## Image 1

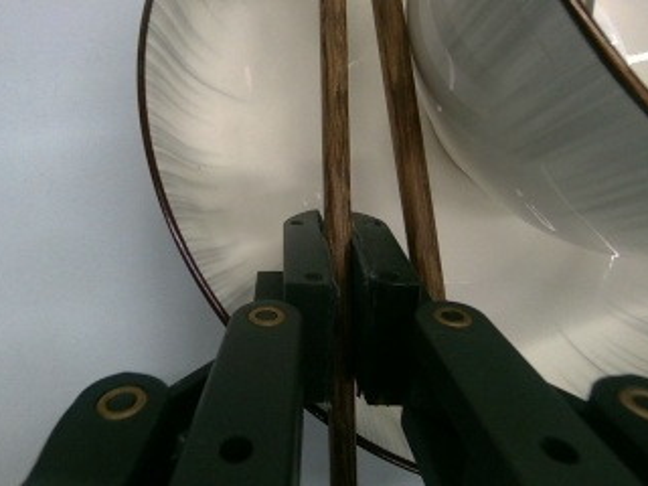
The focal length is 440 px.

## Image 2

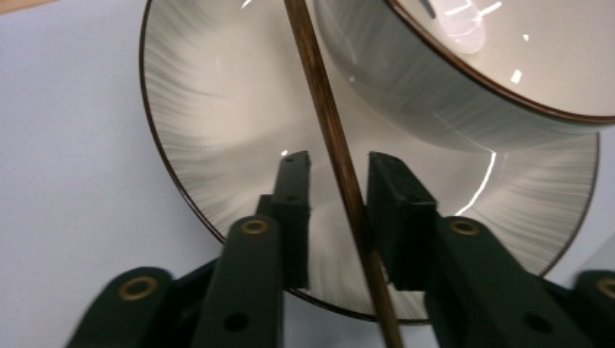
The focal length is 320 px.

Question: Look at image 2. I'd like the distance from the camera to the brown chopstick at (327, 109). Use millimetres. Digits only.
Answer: 89

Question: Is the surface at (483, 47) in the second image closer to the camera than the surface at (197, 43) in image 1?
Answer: no

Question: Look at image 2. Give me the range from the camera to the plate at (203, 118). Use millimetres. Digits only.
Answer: 118

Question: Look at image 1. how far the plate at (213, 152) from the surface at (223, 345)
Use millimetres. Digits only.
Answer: 61

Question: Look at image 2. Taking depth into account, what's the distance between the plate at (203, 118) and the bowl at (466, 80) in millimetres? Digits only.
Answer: 89

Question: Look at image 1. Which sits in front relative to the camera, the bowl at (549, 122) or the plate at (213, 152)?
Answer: bowl

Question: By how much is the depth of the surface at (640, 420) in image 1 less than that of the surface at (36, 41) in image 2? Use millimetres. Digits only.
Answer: 70

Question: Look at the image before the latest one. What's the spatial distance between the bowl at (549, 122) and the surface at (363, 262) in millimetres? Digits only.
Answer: 40

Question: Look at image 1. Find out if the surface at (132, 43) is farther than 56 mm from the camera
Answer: yes

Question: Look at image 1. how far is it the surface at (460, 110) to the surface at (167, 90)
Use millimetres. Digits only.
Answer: 64

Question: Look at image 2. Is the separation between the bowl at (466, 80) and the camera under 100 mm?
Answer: yes

